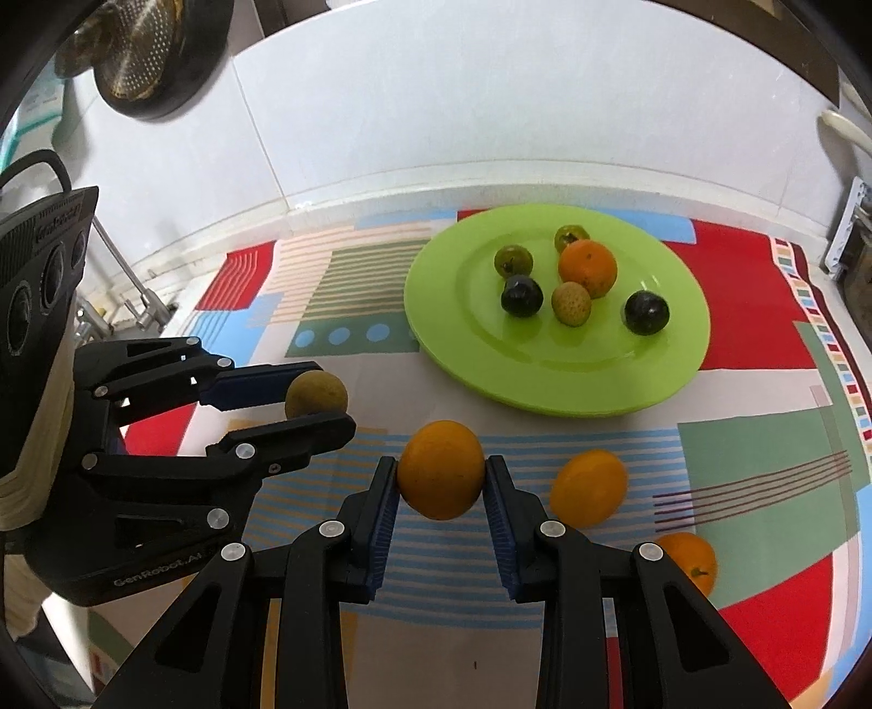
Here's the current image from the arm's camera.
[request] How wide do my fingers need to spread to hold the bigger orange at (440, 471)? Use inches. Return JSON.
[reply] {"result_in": 1.2}
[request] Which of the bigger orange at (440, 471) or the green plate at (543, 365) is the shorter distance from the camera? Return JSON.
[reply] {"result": "bigger orange"}
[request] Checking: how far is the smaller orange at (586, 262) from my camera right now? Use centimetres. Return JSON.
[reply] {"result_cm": 19.6}
